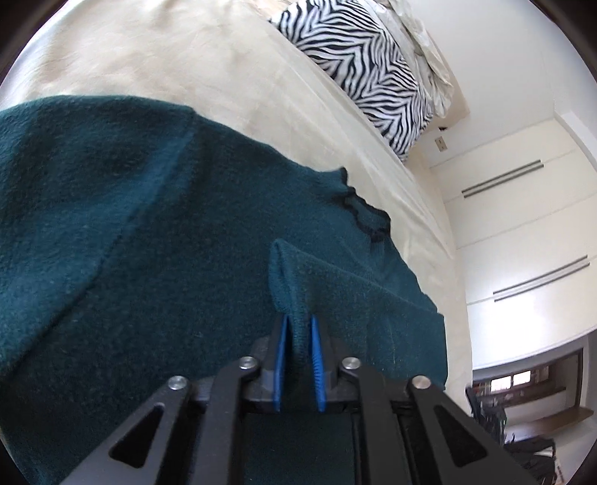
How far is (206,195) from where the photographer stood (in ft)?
0.366

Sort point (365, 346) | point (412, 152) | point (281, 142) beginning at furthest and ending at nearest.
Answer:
point (412, 152) > point (281, 142) > point (365, 346)

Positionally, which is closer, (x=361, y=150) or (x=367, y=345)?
(x=367, y=345)

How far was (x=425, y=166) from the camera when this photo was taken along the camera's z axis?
3.559 feet

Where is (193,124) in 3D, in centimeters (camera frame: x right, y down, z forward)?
(-5.8, -6.6, 10.7)

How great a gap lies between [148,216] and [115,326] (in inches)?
1.87

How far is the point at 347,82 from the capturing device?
19.19 inches

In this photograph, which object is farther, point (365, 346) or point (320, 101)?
point (320, 101)

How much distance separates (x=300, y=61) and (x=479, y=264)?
187.2 cm

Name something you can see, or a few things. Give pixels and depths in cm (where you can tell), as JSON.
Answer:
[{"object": "cream bed sheet", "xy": [155, 55]}, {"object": "crumpled pale pillow", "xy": [430, 46]}, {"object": "zebra-striped pillow", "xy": [366, 69], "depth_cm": 46.6}, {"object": "dark teal knitted sweater", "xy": [155, 239], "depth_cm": 8.5}]

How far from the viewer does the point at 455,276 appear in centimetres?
71.4

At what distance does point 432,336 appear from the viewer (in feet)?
0.909

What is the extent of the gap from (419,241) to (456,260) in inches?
23.07

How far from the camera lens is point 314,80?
33.2cm

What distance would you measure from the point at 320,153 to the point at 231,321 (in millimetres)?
193

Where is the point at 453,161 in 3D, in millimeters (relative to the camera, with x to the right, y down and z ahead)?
(1584, -860, 1886)

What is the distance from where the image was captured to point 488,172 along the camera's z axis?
5.129ft

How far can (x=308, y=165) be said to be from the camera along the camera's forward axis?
209 mm
